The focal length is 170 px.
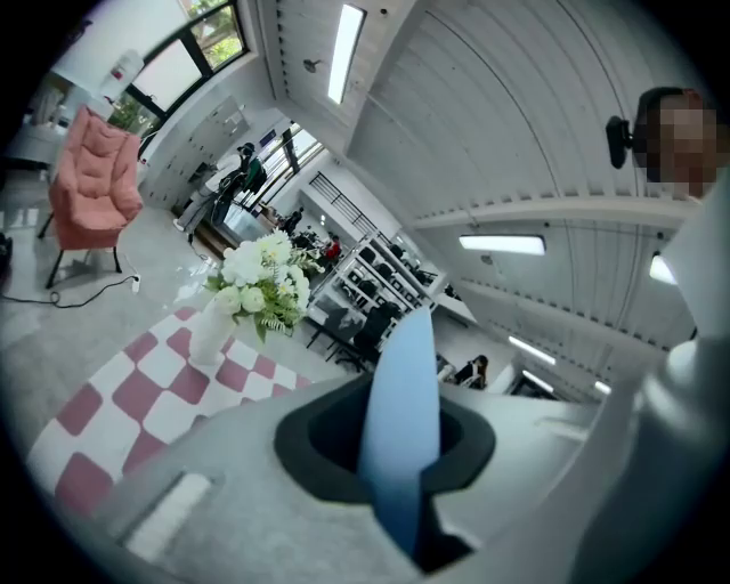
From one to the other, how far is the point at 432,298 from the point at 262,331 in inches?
152.53

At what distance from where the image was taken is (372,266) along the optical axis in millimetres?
3015

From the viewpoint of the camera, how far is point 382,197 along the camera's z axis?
3.242 metres

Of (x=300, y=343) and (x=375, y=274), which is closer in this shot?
(x=300, y=343)

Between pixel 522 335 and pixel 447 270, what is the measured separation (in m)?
2.689

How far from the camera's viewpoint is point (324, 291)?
267.9 cm

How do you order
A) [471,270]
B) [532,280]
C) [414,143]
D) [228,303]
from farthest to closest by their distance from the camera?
[471,270] > [532,280] > [414,143] > [228,303]

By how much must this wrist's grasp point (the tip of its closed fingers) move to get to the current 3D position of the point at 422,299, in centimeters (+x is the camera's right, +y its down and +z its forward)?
(109.7, 15.2, 368.9)

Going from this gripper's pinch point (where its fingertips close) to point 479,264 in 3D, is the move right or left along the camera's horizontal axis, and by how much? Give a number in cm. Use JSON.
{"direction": "right", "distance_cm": 214.2}

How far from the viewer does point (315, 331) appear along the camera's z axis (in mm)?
2738

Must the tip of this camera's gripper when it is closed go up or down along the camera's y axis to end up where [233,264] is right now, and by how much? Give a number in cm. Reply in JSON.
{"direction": "up", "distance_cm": 9.3}

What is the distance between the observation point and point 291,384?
0.456 metres

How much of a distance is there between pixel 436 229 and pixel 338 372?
124.36 inches

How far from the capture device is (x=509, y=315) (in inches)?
135.85

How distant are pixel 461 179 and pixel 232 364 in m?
2.695

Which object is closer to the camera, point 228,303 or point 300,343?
point 228,303

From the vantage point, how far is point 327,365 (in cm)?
215.5

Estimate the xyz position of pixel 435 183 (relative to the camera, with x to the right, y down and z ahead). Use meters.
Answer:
(0.928, -1.625, 2.277)

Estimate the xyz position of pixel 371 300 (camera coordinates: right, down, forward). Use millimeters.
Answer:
(-41, 182, 3037)

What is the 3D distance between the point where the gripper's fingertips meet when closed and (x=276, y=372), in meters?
0.496

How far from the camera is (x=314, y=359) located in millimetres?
2037

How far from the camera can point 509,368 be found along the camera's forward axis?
4.353 metres

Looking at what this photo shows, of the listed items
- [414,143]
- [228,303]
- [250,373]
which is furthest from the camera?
[414,143]

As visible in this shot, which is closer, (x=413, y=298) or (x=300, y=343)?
(x=300, y=343)

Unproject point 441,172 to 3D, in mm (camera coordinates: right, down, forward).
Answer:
(939, -1622, 2011)

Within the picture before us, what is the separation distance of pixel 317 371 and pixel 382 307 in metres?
1.472

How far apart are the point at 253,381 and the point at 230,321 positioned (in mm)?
193
